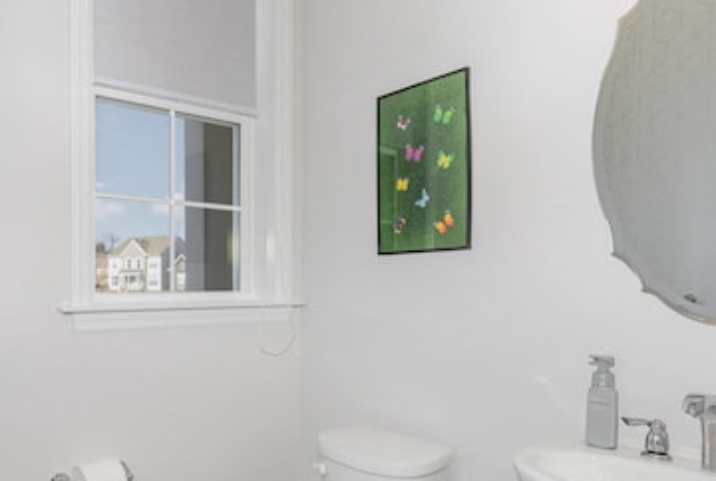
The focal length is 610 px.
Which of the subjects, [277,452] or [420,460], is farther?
[277,452]

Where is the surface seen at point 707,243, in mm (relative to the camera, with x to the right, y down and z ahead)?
(683, 11, 1295)

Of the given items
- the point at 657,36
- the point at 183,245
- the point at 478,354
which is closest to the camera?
the point at 657,36

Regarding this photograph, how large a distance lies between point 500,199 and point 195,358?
1.01 m

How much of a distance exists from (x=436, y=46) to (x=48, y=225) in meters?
1.18

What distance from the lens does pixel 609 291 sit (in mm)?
1414

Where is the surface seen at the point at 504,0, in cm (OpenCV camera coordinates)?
(36, -60, 163)

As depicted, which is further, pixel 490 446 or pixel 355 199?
pixel 355 199

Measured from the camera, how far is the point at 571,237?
148cm

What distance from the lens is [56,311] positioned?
1.54m

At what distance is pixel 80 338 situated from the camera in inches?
62.4

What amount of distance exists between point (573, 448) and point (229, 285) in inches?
48.0

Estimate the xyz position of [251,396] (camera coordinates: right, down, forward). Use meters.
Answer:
(-0.36, 0.53, 1.99)

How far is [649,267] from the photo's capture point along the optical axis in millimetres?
1359

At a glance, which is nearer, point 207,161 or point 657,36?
point 657,36

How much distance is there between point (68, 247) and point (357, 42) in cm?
111

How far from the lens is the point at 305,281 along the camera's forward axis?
2.15m

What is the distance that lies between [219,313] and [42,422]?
2.03ft

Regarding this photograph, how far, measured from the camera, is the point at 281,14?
214cm

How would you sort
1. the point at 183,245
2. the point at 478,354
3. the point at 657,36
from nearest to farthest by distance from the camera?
1. the point at 657,36
2. the point at 478,354
3. the point at 183,245

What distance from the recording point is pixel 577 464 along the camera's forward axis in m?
1.24

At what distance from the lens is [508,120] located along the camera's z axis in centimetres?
161

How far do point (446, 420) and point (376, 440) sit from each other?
0.66ft
